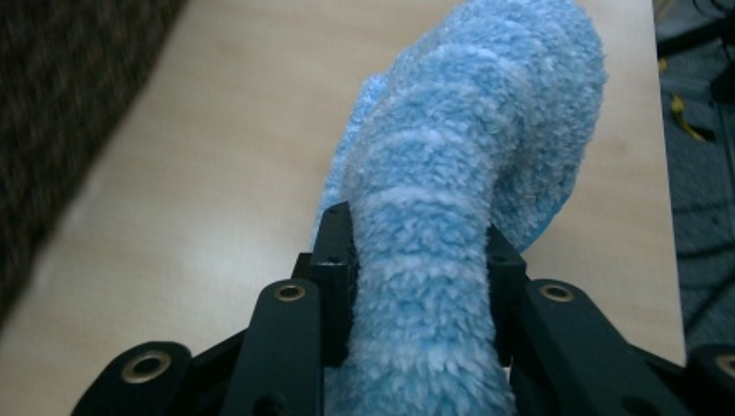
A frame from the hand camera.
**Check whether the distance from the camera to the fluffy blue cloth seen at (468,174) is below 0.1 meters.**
Yes

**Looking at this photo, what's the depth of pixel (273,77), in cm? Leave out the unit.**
23.4

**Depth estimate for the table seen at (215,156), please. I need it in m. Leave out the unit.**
0.202

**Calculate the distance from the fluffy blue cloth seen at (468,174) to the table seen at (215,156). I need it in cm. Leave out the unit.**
16.0

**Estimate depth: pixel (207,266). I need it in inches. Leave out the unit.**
6.7

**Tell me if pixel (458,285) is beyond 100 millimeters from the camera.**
No

